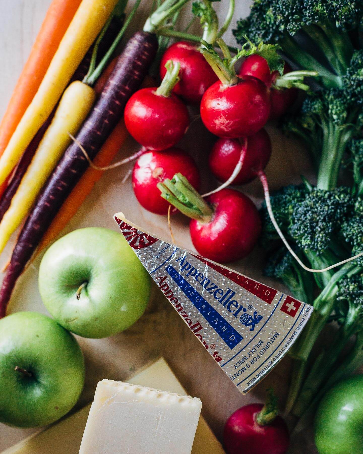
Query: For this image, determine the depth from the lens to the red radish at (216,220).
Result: About 0.404 meters
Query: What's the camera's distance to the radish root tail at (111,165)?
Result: About 0.432 meters
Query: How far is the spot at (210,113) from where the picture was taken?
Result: About 0.383 meters
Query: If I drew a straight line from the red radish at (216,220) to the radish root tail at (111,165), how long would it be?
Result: About 0.088 meters
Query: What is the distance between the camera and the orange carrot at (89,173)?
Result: About 0.430 meters
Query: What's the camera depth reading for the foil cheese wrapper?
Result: About 0.363 meters
